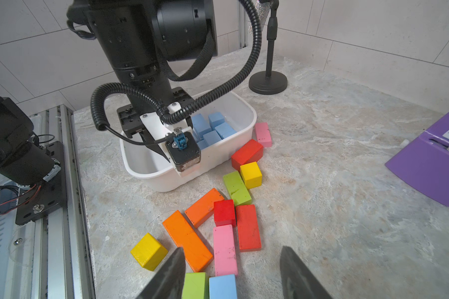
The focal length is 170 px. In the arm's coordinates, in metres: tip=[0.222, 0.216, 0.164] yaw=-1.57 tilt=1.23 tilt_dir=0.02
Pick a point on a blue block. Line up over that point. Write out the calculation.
Blue block: pixel (222, 284)
Where the gripper would land: (241, 296)
Error right in the picture ~ -0.021 m
Error up in the picture ~ 0.006 m
Picture right, in the arm's axes = (cos(yaw), sin(yaw)) = (cos(-1.57), sin(-1.57)) = (0.001, -1.000)
Picture up, in the arm's axes = (-sin(yaw), cos(yaw)) = (1.000, 0.001)
Move = error right * picture right + error up * picture up = -0.021 * (0.001, -1.000) + 0.006 * (1.000, 0.001) = (0.006, 0.021) m
Goal = tip + move = (0.222, 0.216) + (0.006, 0.021) = (0.228, 0.237) m
Length of the move = sqrt(0.006**2 + 0.021**2) = 0.022 m
Lined up before the move (within 0.02 m)? 0.022 >= 0.02, so no
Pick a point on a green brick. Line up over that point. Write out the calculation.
Green brick: pixel (238, 192)
Where the gripper would land: (241, 296)
Error right in the picture ~ -0.001 m
Error up in the picture ~ 0.126 m
Picture right, in the arm's axes = (cos(yaw), sin(yaw)) = (cos(-1.57), sin(-1.57)) = (0.001, -1.000)
Picture up, in the arm's axes = (-sin(yaw), cos(yaw)) = (1.000, 0.001)
Move = error right * picture right + error up * picture up = -0.001 * (0.001, -1.000) + 0.126 * (1.000, 0.001) = (0.126, 0.001) m
Goal = tip + move = (0.222, 0.216) + (0.126, 0.001) = (0.348, 0.217) m
Length of the move = sqrt(0.126**2 + 0.001**2) = 0.126 m
Lined up before the move (within 0.02 m)? 0.126 >= 0.02, so no
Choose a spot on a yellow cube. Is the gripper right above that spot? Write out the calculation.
Yellow cube: pixel (148, 252)
Where the gripper would land: (241, 296)
Error right in the picture ~ -0.120 m
Error up in the picture ~ 0.039 m
Picture right, in the arm's axes = (cos(yaw), sin(yaw)) = (cos(-1.57), sin(-1.57)) = (0.001, -1.000)
Picture up, in the arm's axes = (-sin(yaw), cos(yaw)) = (1.000, 0.001)
Move = error right * picture right + error up * picture up = -0.120 * (0.001, -1.000) + 0.039 * (1.000, 0.001) = (0.039, 0.120) m
Goal = tip + move = (0.222, 0.216) + (0.039, 0.120) = (0.261, 0.336) m
Length of the move = sqrt(0.039**2 + 0.120**2) = 0.126 m
Lined up (within 0.02 m)? 0.126 >= 0.02, so no
